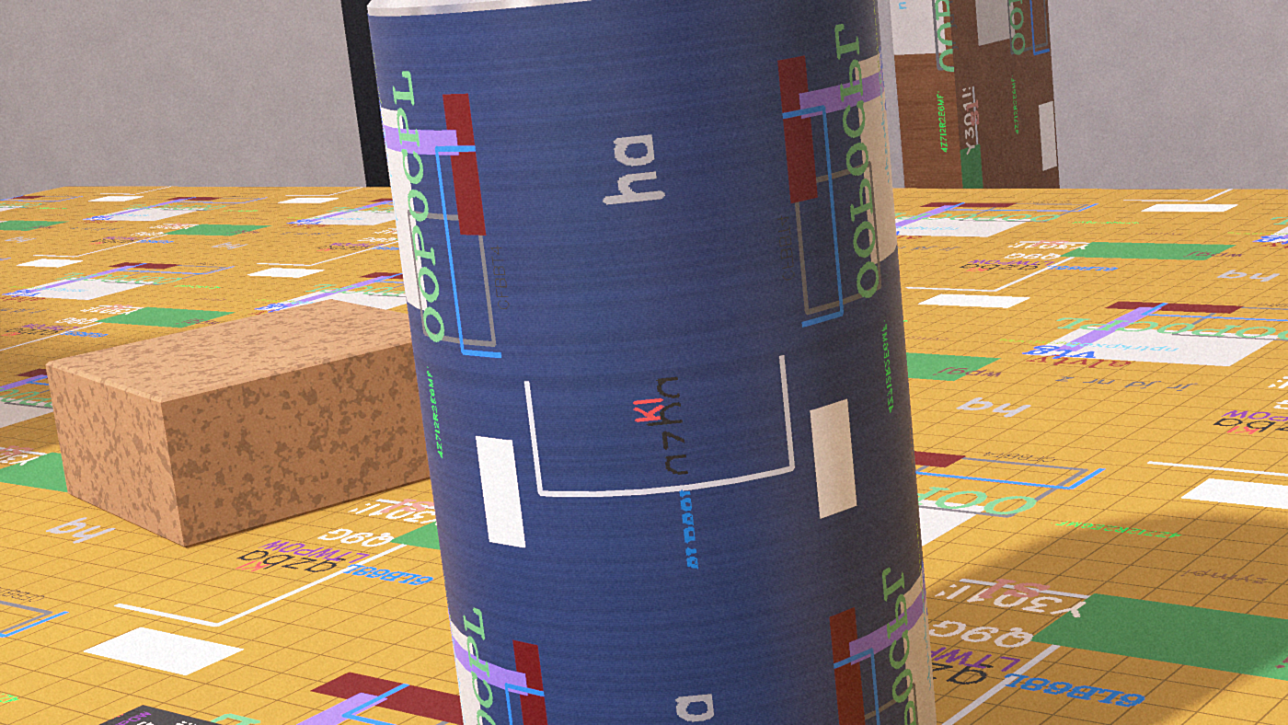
**Question:** Check whether the distance from the camera to the box at (243, 420) is below 20 centimetres.
**Answer:** nope

**Question:** Check whether the distance from the camera to pixel (436, 601) is below 80 centimetres.
**Answer:** yep

**Question:** Check whether the distance from the camera to pixel (267, 190) is below 200 centimetres.
**Answer:** yep

**Question:** Check whether the distance from the camera to pixel (585, 185) is below 10 centimetres.
**Answer:** nope

